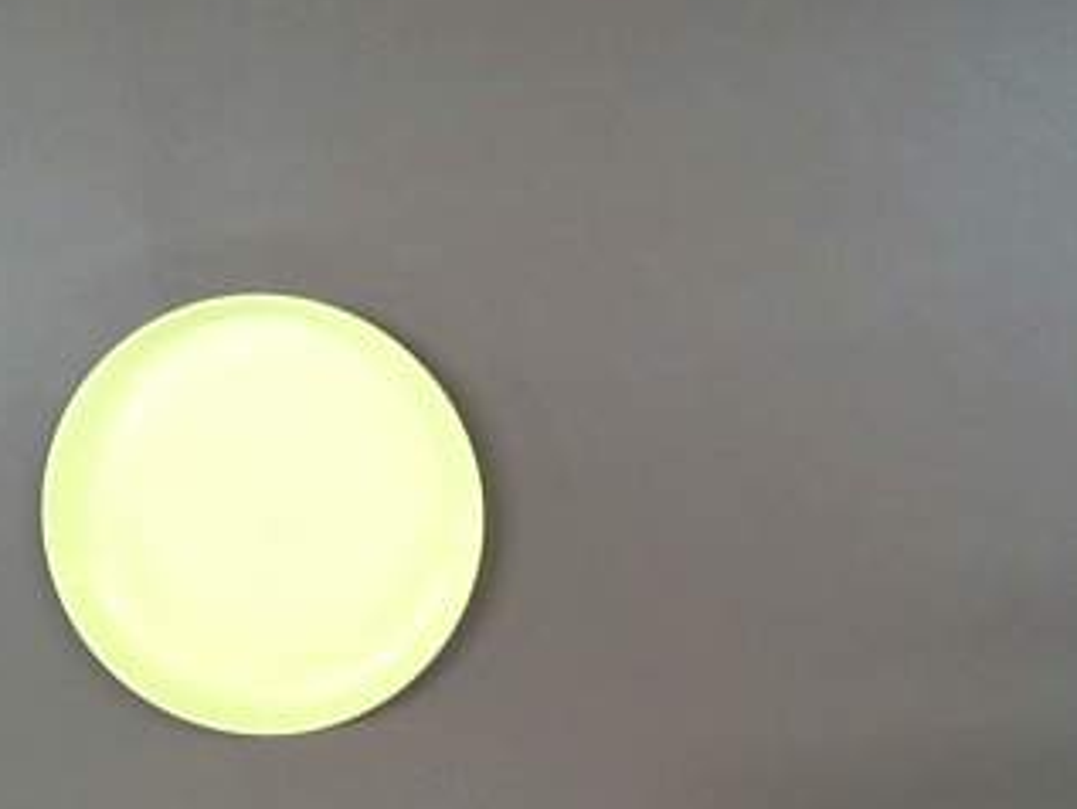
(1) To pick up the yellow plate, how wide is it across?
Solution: 7.2 inches
